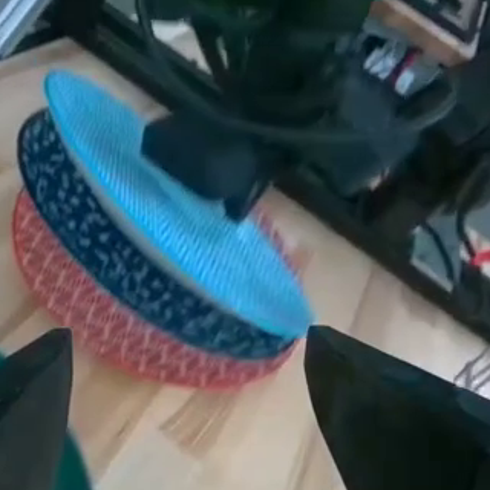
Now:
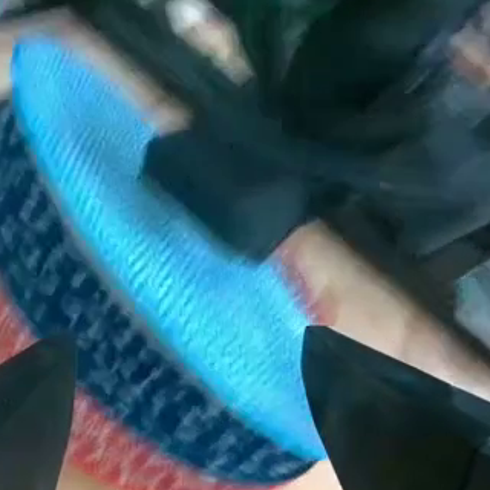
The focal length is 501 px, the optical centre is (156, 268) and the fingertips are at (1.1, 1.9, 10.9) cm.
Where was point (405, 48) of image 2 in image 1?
[320, 44]
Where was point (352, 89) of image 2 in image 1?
[288, 76]
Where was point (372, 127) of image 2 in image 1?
[301, 103]
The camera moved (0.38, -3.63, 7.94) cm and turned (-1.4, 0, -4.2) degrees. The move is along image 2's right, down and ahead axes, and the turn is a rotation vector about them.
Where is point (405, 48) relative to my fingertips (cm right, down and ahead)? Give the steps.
In image 1: (320, 44)
Lens distortion: small
Without the rotation = (320, 44) rotated by (1.4, 0, 4.2) degrees = (338, 42)
Disparity in x = 338 - 405 = -67 px
Pixels from centre = 338 - 156 = 182 px
Depth = (focal length * move right - pixels from centre * move ahead) / disparity = (501 * 0.38 - 182 * 7.94) / (-67) = (190.38 - 1445.08) / (-67) = -1254.7 / (-67) = 18.7 cm
Right of the camera ~ 9.4 cm
Down from the camera ~ -8.4 cm
From the fingertips = (right, down, depth) - fingertips = (9.4, -8.4, 18.7) - (1.1, 1.9, 10.9) = (8.3, -10.3, 7.8) cm
Between the fingers? no
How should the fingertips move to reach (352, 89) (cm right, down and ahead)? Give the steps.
In image 1: (288, 76)
Lens distortion: small
Without the rotation = (288, 76) rotated by (1.4, 0, 4.2) degrees = (304, 72)
Disparity in x = 304 - 352 = -48 px
Pixels from centre = 304 - 156 = 148 px
Depth = (focal length * move right - pixels from centre * move ahead) / disparity = (501 * 0.38 - 148 * 7.94) / (-48) = (190.38 - 1175.12) / (-48) = -984.74 / (-48) = 20.5 cm
Right of the camera = (x - centre x) * depth / focal length = (352 - 156) * 20.5 / 501 = 8.0 cm
Down from the camera = (y - centre y) * depth / focal length = (89 - 268) * 20.5 / 501 = -7.3 cm
From the fingertips = (right, down, depth) - fingertips = (8.0, -7.3, 20.5) - (1.1, 1.9, 10.9) = (6.9, -9.2, 9.6) cm
Between the fingers? no
